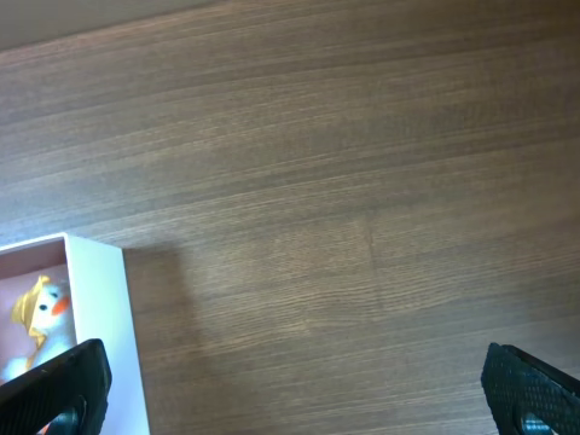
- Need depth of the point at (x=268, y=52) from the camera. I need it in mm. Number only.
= 443
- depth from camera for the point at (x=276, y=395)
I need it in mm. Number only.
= 363
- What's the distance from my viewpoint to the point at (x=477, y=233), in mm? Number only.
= 381
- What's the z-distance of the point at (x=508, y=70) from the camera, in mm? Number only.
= 418
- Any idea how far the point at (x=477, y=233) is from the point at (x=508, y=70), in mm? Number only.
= 189
